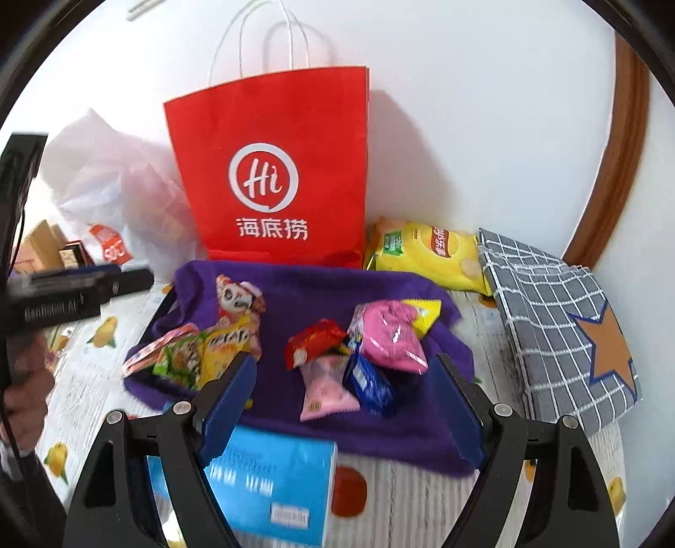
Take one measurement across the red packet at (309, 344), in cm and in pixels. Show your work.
Real size ≈ 6.4 cm
Edges: (285, 359), (339, 327)
Apparent size = √((339 − 285)² + (359 − 327)²) = 63 px
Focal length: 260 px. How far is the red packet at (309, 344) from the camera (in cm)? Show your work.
Depth = focal length × real size / apparent size = 260 × 6.4 / 63 = 26.4 cm
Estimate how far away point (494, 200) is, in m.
0.367
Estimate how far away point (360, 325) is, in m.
0.252
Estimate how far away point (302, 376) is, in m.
0.258
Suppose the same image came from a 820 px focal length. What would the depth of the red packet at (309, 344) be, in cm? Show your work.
Depth = focal length × real size / apparent size = 820 × 6.4 / 63 = 83.3 cm
